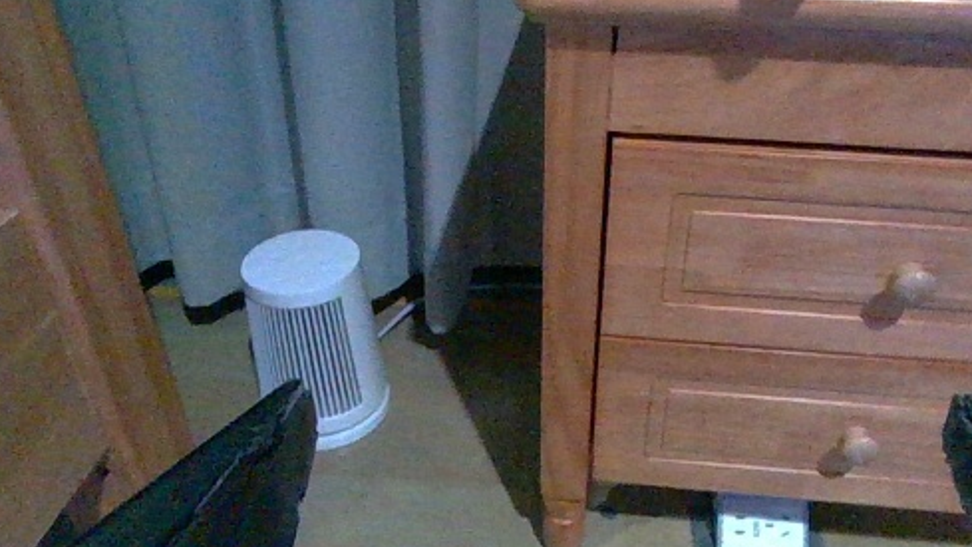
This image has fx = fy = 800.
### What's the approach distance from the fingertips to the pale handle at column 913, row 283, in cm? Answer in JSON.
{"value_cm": 30.1}

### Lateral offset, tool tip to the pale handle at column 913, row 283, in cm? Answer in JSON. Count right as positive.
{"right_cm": 19.3}

